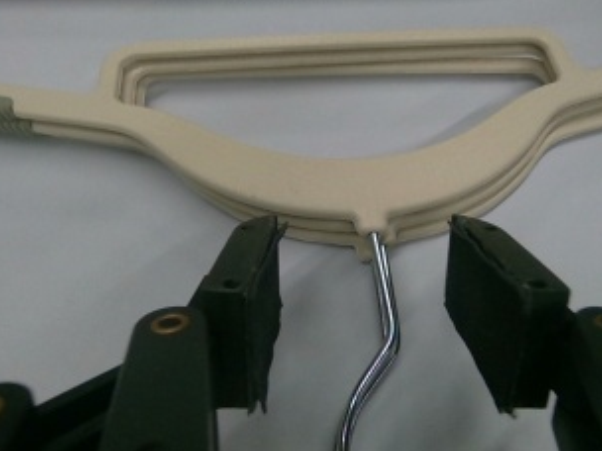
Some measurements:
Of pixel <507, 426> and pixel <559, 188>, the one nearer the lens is pixel <507, 426>.
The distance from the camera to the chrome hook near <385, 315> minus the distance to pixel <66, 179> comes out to -2.2 cm.
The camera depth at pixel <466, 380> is 10.8 cm.
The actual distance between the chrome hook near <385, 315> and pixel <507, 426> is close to 4.0 cm.
